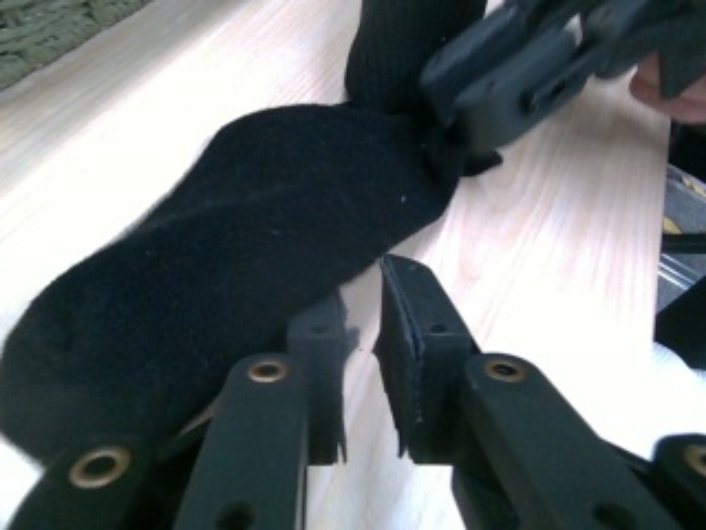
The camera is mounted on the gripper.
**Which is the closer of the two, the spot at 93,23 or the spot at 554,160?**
The spot at 93,23

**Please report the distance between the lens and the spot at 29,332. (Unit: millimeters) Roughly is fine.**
84 mm

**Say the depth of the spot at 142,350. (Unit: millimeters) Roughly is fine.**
102 mm

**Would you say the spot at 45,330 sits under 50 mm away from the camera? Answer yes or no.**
No

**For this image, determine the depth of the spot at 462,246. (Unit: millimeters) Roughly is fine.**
174 mm

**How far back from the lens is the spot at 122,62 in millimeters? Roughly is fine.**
160 mm

